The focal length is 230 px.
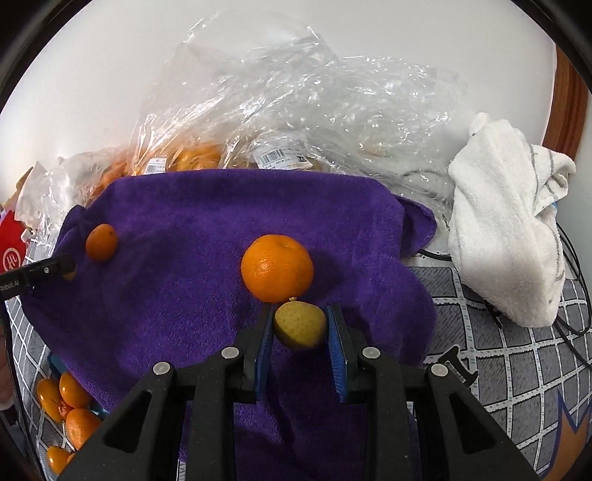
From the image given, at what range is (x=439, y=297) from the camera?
0.133 meters

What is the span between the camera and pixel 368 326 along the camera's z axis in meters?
0.105

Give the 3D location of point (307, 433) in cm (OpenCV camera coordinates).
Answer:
(0.4, 9.0, 8.8)

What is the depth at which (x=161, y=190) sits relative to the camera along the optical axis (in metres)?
0.209

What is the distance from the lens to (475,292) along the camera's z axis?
0.123 metres

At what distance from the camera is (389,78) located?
18.2cm

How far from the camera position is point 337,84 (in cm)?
20.2

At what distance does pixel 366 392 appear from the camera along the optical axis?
0.064 meters

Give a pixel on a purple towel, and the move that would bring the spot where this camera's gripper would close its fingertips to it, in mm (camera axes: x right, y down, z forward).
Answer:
(177,259), offset (-102, -31, 40)

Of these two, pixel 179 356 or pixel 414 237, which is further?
pixel 414 237

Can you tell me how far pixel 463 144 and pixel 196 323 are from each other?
0.332 meters

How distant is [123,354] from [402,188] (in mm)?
288

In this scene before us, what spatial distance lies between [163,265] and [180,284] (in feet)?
0.101

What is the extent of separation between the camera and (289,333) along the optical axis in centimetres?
10.1

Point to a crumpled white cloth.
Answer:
(510, 221)

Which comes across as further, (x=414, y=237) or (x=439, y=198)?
(x=439, y=198)

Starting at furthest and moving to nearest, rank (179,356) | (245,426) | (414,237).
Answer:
(414,237)
(179,356)
(245,426)

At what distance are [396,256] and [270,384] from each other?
9.9 centimetres

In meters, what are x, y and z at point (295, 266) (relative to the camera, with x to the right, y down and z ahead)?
(-0.003, 0.008, 0.120)

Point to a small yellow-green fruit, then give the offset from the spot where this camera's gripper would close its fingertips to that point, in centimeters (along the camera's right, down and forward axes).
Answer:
(299, 325), offset (-0.1, -0.3, -2.8)
